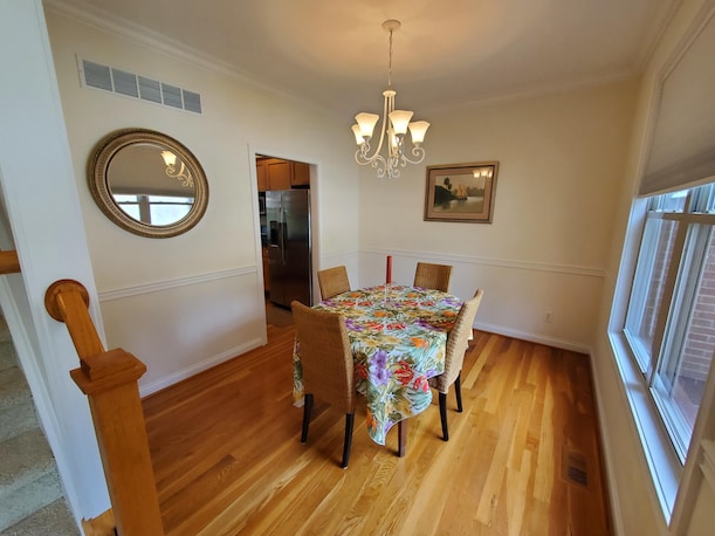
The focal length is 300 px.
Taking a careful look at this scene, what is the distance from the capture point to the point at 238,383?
8.14 feet

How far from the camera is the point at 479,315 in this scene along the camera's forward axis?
11.6 ft

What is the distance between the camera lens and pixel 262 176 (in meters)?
4.61

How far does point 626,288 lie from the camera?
83.0 inches

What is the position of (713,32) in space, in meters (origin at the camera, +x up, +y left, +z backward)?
(0.94, -1.42, -1.18)

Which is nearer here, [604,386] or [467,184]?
[604,386]

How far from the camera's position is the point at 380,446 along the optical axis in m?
1.86

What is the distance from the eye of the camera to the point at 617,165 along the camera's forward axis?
8.61 feet

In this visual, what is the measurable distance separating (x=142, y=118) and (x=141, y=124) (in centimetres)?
4

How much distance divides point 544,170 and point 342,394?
2875mm

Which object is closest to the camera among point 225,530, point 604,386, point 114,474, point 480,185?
point 114,474

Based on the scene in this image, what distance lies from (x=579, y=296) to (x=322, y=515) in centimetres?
296

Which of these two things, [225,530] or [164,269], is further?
[164,269]

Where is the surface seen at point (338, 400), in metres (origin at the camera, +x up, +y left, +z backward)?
(-0.73, 0.10, -1.63)

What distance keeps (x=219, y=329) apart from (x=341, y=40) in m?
2.56

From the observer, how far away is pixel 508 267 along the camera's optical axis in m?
3.26

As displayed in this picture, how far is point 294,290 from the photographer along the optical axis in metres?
4.09

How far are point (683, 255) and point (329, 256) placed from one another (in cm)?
314

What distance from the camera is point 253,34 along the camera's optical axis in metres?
2.02

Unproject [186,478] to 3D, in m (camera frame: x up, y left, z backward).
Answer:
(-1.15, 0.94, -1.62)

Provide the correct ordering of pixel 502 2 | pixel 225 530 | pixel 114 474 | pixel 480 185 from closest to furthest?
pixel 114 474
pixel 225 530
pixel 502 2
pixel 480 185

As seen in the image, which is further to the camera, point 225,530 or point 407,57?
point 407,57

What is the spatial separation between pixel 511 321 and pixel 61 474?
3.62 metres
